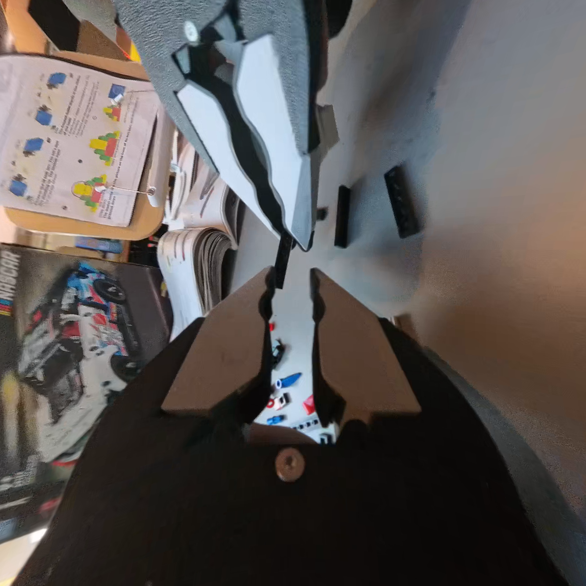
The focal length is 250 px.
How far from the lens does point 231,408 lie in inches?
2.58

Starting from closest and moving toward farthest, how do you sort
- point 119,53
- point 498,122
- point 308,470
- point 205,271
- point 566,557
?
point 308,470 < point 566,557 < point 498,122 < point 205,271 < point 119,53

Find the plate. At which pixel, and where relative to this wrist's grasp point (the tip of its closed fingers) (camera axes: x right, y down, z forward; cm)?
(283, 263), offset (-0.6, -0.4, 0.3)

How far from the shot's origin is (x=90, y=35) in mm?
1423

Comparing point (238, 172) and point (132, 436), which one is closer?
point (132, 436)

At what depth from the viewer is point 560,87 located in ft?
0.291

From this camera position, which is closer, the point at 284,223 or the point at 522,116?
the point at 522,116

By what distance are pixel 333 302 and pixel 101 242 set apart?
6.251 ft

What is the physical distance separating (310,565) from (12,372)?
0.555 meters

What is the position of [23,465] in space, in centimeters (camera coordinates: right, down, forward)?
(-42.6, 27.2, 38.8)

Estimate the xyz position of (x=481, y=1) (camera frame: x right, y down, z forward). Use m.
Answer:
(0.086, -0.133, 0.112)

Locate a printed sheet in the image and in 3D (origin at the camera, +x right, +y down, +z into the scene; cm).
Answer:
(73, 139), at (-37.6, -26.2, 42.1)

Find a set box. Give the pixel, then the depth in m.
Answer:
(73,348), 0.419 m

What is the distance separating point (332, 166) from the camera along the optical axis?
0.592 feet

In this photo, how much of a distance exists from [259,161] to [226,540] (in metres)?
0.159

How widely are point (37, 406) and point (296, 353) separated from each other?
483mm

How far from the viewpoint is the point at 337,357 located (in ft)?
0.257

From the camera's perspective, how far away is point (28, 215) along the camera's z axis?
39.5cm

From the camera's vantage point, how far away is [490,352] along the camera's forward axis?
0.097 m

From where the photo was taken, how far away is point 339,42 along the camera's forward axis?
0.615ft
